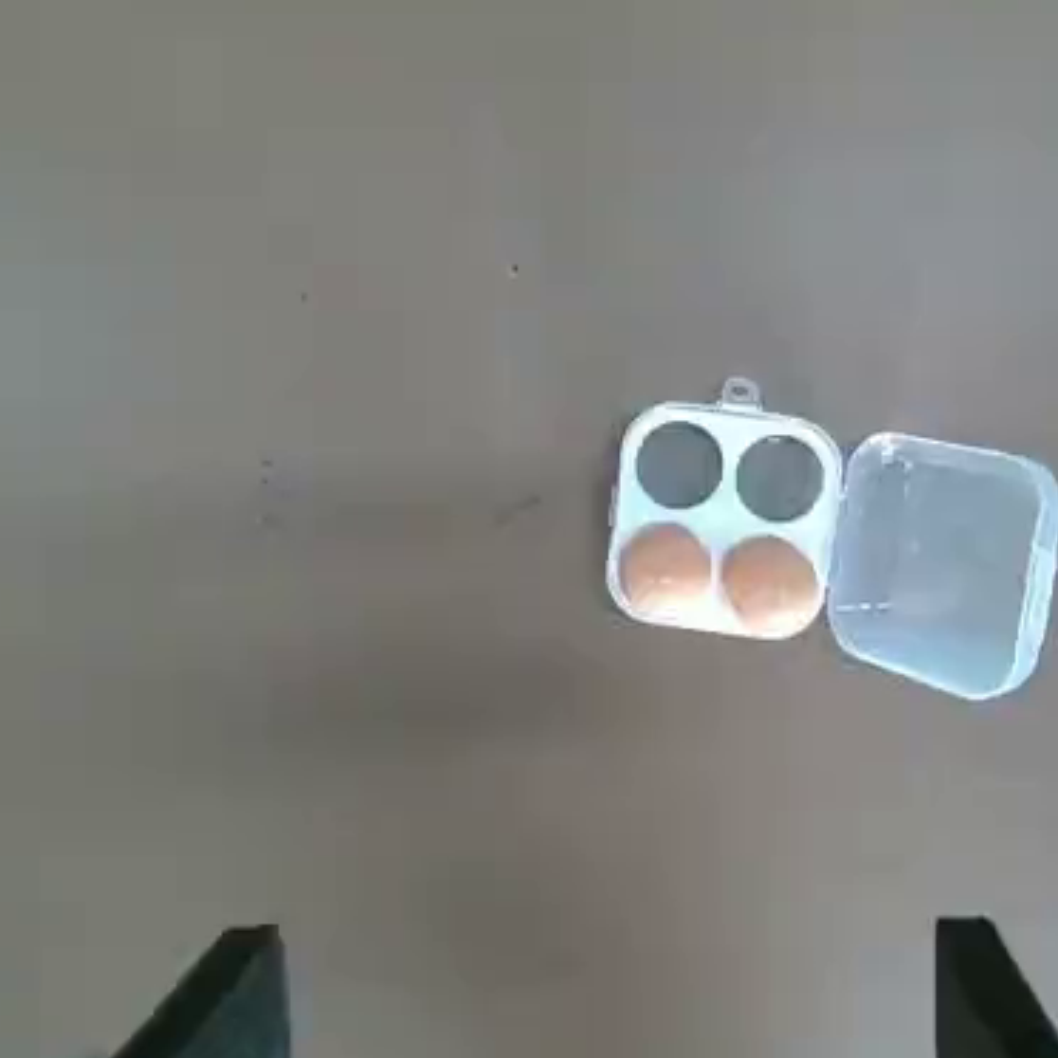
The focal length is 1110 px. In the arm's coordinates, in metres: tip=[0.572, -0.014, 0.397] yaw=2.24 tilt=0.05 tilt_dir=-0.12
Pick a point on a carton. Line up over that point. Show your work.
Carton: pixel (726, 516)
Where the gripper would land: (692, 545)
Error right in the picture ≈ 0.015 m
Error up in the picture ≈ 0.012 m
Picture right, in the arm's axes = (cos(yaw), sin(yaw)) = (cos(2.24), sin(2.24)) = (-0.620, 0.784)
Picture up, in the arm's axes = (-sin(yaw), cos(yaw)) = (-0.784, -0.620)
Move = error right × picture right + error up × picture up = 0.015 × (-0.620, 0.784) + 0.012 × (-0.784, -0.620) = (-0.019, 0.004) m
Goal = tip + move = (0.572, -0.014) + (-0.019, 0.004) = (0.553, -0.010) m
Distance to move = √((-0.019)² + 0.004²) = 0.019 m
Lined up already (within 0.02 m)? 0.019 < 0.02, so yes
